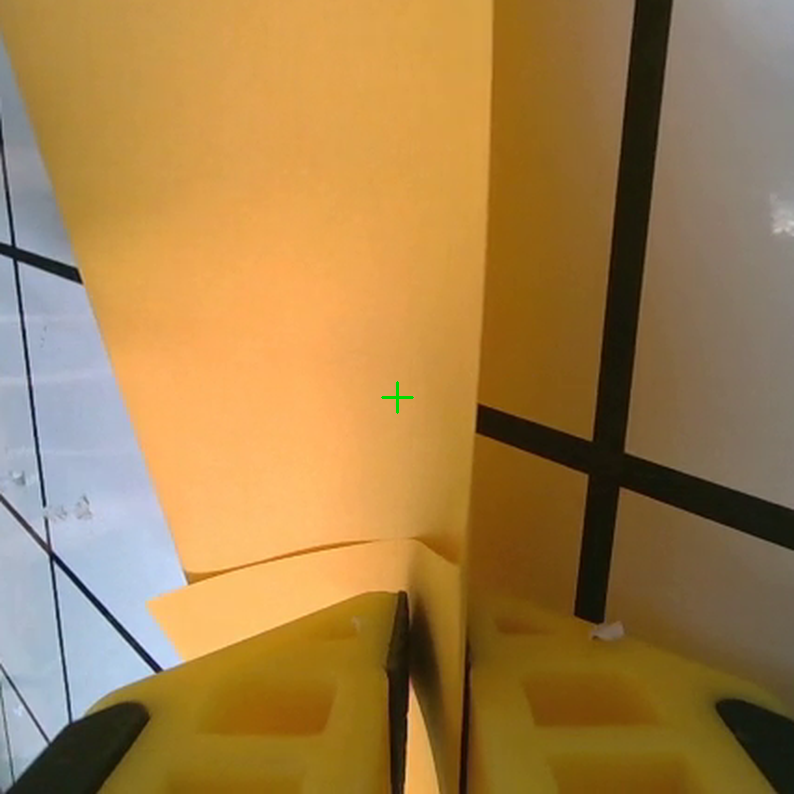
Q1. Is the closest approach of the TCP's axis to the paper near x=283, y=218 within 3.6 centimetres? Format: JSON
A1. {"value": false}

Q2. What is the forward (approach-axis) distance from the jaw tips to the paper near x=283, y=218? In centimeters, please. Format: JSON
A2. {"value_cm": 3.7}

